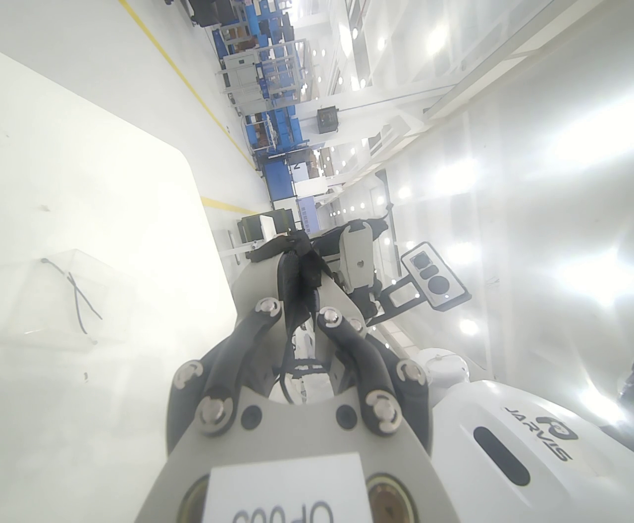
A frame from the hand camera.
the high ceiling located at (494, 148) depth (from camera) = 3.8 metres
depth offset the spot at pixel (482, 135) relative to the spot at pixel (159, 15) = 1.6 metres
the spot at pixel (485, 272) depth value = 4.2 metres
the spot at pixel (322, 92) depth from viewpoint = 6.0 metres
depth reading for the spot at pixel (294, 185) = 6.5 metres
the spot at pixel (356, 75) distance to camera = 5.7 metres
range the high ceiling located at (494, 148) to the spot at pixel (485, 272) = 2.2 metres
